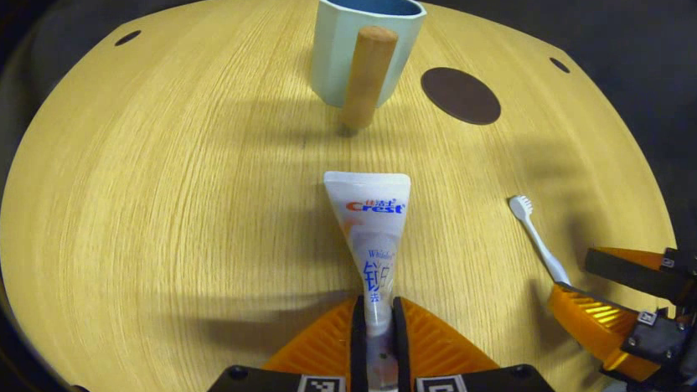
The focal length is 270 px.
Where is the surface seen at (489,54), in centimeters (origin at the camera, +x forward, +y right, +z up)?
(31.0, 20.6, 24.8)

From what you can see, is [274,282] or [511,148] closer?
[274,282]

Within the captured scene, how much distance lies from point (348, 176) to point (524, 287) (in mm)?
159

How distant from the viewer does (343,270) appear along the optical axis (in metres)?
0.155

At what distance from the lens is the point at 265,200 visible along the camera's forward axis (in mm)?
170

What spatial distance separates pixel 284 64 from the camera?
236 millimetres

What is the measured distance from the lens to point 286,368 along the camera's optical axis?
0.078 m

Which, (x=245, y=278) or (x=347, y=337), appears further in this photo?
(x=245, y=278)

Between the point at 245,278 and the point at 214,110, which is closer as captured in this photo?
the point at 245,278

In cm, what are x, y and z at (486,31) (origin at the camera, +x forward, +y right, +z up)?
(36.1, 24.5, 35.4)

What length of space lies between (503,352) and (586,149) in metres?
0.316

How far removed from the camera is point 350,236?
0.140 m

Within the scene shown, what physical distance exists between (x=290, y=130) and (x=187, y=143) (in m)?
0.086

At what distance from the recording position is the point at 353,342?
0.319ft

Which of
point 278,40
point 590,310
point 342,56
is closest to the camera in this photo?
point 590,310

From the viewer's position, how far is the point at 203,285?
0.140 metres

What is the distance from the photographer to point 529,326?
0.144 metres

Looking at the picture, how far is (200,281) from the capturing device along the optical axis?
141 millimetres

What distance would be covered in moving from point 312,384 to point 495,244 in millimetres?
164

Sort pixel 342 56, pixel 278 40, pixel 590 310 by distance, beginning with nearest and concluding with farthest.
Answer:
pixel 590 310, pixel 342 56, pixel 278 40

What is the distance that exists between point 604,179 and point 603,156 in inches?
2.50

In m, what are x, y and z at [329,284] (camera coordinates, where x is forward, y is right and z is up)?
(0.150, -0.012, -0.059)

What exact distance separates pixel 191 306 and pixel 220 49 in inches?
11.63
